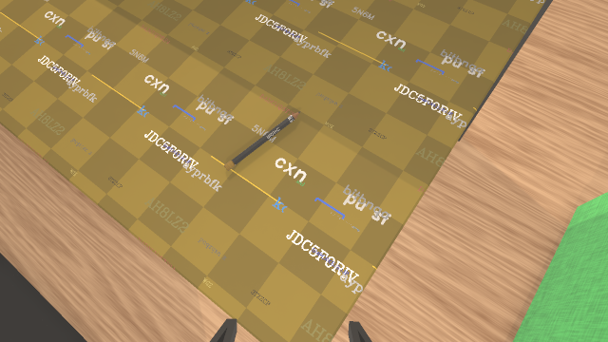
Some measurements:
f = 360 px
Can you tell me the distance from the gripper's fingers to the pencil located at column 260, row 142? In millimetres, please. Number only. 261
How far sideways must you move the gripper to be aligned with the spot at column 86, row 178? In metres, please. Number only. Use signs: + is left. +0.220
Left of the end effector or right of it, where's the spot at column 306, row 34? right
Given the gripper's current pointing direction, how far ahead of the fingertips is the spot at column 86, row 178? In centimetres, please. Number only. 25.9
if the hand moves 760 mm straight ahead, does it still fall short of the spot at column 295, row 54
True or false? false
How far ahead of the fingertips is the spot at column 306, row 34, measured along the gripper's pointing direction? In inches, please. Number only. 13.4
